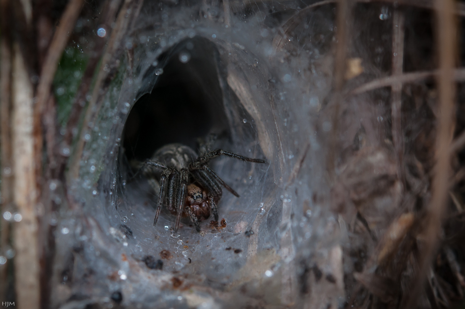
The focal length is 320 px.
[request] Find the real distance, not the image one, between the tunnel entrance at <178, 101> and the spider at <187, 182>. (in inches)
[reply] 0.8 in.
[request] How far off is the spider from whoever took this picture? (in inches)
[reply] 1.8 in.
